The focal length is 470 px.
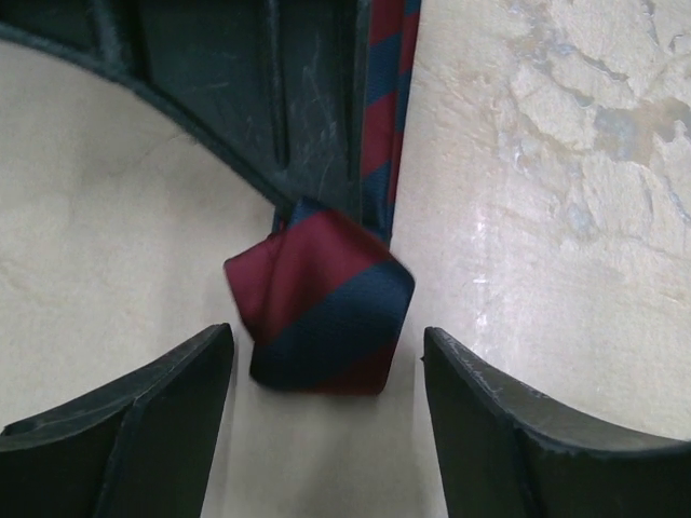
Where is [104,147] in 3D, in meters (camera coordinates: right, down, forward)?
(-0.092, -0.042, 0.177)

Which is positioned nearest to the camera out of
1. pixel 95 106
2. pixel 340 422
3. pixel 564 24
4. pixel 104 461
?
pixel 104 461

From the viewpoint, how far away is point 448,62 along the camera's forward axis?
195mm

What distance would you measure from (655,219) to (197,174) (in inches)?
7.14

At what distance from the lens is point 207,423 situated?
12.3 cm

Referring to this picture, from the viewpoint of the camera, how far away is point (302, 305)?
0.133 metres

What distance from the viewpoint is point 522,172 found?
0.185 metres

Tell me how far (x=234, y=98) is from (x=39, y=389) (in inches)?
4.60

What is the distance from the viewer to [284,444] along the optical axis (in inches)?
6.13

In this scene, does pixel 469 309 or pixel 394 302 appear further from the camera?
pixel 469 309

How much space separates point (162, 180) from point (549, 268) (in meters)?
0.150

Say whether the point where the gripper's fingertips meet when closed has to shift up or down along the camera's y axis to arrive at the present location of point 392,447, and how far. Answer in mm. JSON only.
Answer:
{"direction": "down", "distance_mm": 39}

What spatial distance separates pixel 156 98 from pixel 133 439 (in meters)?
0.082

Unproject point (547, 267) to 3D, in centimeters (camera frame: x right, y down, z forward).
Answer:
(7.7, 0.3, 17.7)

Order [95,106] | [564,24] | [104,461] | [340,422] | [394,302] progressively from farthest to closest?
1. [564,24]
2. [95,106]
3. [340,422]
4. [394,302]
5. [104,461]

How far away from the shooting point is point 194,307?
0.541 feet

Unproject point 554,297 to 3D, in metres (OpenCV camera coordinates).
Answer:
(0.079, 0.014, 0.174)

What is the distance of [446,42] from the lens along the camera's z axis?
19.8cm

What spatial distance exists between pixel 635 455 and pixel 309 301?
3.88 inches

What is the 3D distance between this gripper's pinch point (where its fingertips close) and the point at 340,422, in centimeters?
3.3

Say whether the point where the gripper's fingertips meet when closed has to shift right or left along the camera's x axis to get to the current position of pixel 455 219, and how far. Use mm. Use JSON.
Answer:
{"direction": "right", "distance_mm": 48}

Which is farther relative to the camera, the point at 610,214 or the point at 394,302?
the point at 610,214

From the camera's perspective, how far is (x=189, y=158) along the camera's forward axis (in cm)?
17.8

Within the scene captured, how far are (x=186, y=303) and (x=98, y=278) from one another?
0.106 feet

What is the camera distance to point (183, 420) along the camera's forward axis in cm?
10.5

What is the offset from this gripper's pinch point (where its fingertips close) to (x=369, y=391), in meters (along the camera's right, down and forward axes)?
(0.014, 0.017, 0.001)
